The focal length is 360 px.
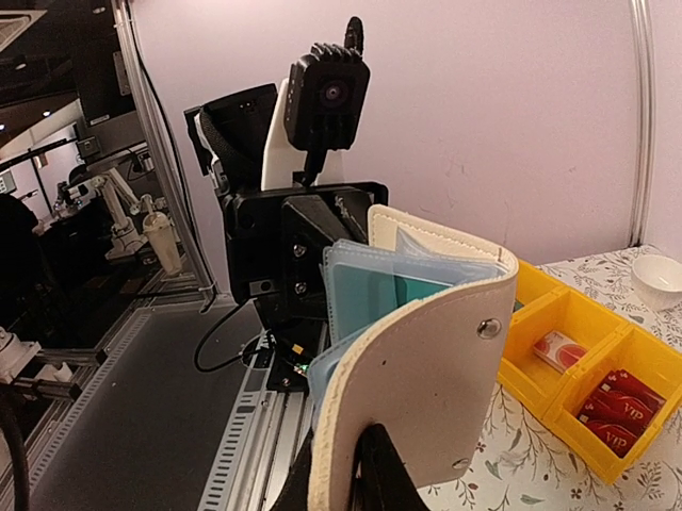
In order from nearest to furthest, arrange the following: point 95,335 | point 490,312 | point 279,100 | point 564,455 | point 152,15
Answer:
point 490,312, point 279,100, point 564,455, point 152,15, point 95,335

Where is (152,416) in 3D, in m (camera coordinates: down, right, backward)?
(0.270, -0.313, -0.502)

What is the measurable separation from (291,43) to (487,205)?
1.614 feet

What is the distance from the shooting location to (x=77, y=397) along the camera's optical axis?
0.557 meters

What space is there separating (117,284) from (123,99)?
9.255ft

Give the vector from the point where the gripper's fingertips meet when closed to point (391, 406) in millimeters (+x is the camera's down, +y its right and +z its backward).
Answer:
(-10, 12, -1)

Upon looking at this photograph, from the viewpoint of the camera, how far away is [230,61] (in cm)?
59.2

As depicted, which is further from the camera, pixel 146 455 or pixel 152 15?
pixel 152 15

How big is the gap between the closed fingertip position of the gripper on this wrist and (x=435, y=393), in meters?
0.030

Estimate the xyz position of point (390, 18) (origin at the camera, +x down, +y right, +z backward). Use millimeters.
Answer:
(-415, 84, -546)

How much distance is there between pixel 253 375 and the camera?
1.852ft

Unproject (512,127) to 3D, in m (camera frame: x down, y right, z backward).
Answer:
(-0.242, 0.324, -0.616)

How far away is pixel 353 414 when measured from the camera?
3.03 inches

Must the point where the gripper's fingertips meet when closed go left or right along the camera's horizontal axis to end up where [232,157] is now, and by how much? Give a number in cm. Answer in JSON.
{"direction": "left", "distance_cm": 7.8}

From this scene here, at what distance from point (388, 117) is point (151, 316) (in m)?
0.706

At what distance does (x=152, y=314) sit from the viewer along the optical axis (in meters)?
0.805

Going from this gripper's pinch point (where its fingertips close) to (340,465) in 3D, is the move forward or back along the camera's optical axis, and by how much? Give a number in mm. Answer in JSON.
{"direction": "back", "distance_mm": 23}

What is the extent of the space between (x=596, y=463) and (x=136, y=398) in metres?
0.694

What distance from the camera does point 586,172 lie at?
638 mm

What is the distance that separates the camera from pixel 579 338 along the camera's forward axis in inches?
17.98

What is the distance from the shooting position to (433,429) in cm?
11.2

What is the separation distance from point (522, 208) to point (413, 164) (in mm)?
250

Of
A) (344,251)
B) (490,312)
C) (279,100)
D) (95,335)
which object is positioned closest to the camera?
(490,312)

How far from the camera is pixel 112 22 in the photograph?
23.41 inches

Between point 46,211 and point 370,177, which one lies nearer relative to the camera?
point 370,177

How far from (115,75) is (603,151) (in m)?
1.122
